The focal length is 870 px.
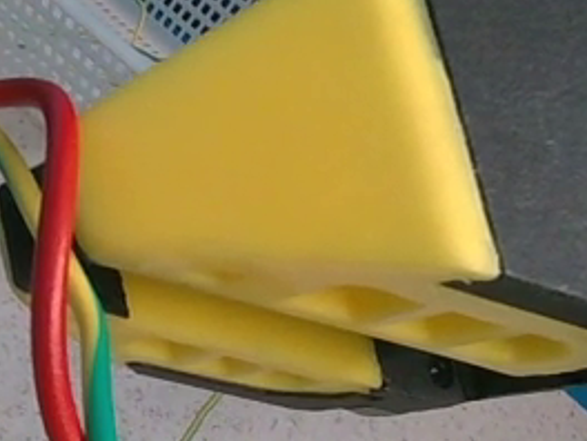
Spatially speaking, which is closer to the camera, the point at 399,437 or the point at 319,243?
the point at 319,243

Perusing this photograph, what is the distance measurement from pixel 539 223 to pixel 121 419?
1.176 ft

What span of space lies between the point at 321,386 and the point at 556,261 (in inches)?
2.23

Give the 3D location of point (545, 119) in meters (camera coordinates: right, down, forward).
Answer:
(0.024, -0.010, 0.089)

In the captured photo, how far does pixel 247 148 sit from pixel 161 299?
3.3 centimetres

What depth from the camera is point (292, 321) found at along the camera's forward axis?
0.120 m

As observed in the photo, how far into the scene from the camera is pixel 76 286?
8.3 cm

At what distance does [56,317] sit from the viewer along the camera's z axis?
0.076 meters

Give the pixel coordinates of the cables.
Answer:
[61, 350]

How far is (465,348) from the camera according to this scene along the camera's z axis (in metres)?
0.104

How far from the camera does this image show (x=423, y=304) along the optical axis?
3.41 inches

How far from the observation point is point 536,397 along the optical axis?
63.8 cm

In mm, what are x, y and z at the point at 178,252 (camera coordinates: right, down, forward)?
(-11, 3, 81)

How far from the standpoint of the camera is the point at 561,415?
0.637 m

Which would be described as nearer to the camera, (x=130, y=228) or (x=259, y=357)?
(x=130, y=228)

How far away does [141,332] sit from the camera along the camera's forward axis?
10.9 cm

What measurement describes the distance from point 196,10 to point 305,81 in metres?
0.649

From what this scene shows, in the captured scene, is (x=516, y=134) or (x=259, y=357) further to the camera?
(x=259, y=357)
